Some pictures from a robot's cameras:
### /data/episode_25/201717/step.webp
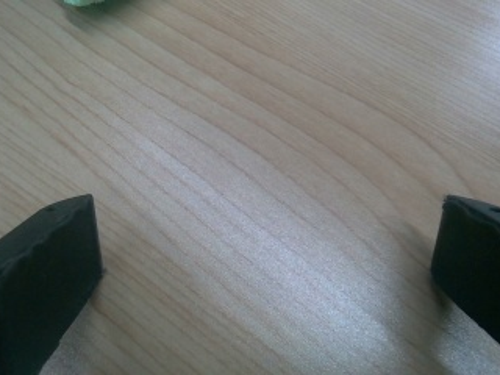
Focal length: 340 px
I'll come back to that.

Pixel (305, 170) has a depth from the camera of 0.112 m.
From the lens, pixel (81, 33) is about 0.137 m away.
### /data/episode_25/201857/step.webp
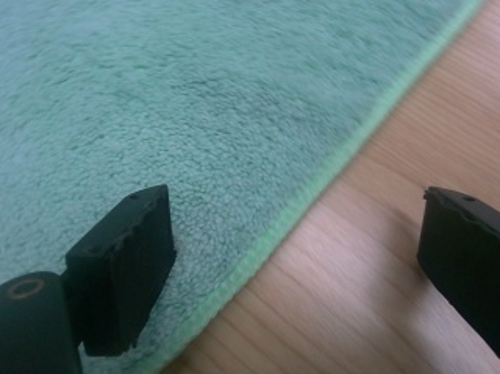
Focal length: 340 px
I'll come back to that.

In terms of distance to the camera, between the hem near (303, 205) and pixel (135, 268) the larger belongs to the hem near (303, 205).
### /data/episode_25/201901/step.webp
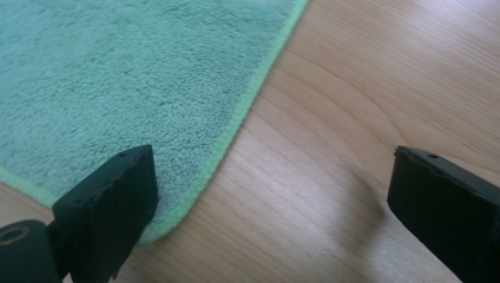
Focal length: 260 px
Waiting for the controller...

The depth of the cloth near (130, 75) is 0.105 m.
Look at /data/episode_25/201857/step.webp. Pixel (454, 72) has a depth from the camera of 0.127 m.
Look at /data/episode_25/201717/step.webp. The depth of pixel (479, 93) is 0.129 m.
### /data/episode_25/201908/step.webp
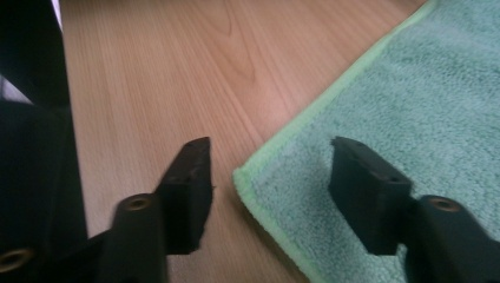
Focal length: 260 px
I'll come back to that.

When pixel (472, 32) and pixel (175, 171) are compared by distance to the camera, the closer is pixel (175, 171).
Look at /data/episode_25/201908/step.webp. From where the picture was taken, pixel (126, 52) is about 0.161 m away.
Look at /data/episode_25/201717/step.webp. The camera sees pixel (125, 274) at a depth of 0.096 m.
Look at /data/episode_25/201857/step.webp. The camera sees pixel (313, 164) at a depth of 0.115 m.
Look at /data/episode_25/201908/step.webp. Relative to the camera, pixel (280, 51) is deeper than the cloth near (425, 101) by 0.022 m.
